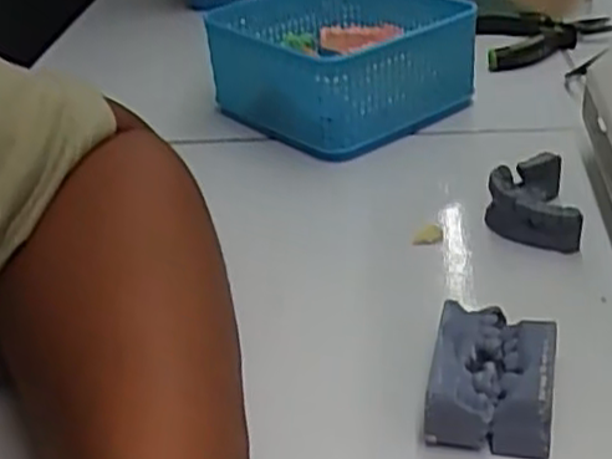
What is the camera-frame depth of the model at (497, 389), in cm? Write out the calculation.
Edges: (496, 306), (474, 449)
Real size across the line of sight ~ 5.3 cm
Size in the image = sqrt((496 - 474)**2 + (449 - 306)**2) = 145 px
Focal length ~ 880 px
Depth = focal length * real size / size in the image = 880 * 5.3 / 145 = 32.2 cm
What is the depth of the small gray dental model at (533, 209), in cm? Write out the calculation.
Edges: (545, 151), (545, 249)
Real size across the line of sight ~ 4.9 cm
Size in the image = 249 - 151 = 98 px
Depth = focal length * real size / size in the image = 880 * 4.9 / 98 = 44.0 cm
